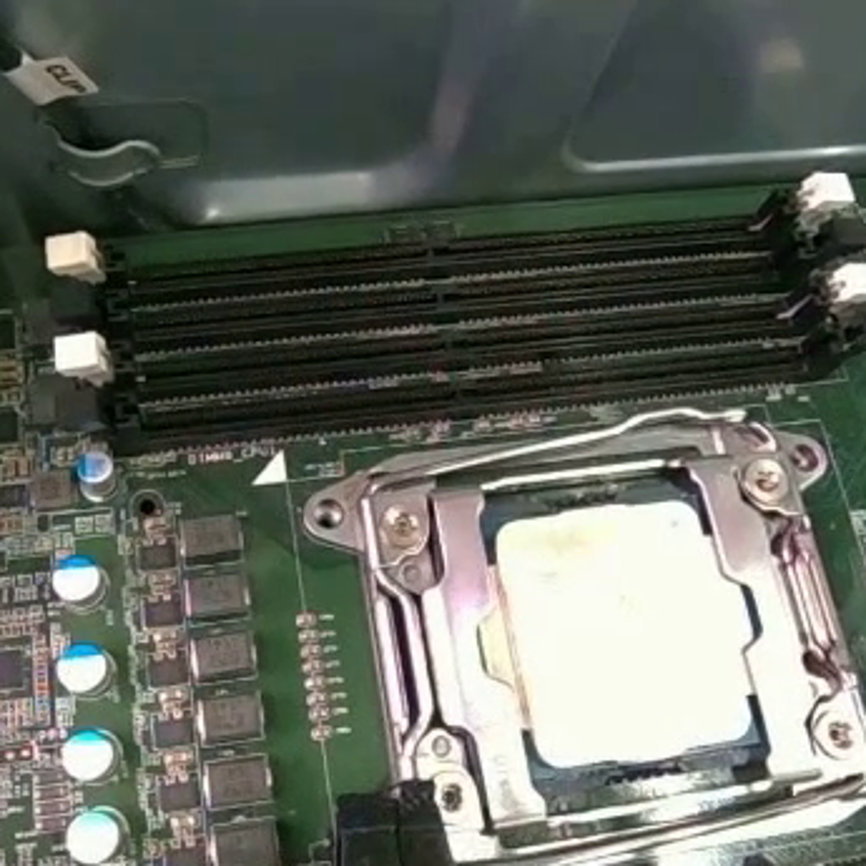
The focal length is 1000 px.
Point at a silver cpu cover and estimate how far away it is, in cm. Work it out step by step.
Position in the image: (613, 661)
Edge pixels: (382, 680), (833, 603)
Apparent span = sqrt((833 - 382)**2 + (680 - 603)**2) = 458 px
Real span ~ 8.3 cm
Depth = focal length * real span / apparent span = 1000 * 8.3 / 458 = 18.1 cm
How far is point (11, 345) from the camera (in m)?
0.188
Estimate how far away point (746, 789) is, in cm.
16.8
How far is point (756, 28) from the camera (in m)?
0.171
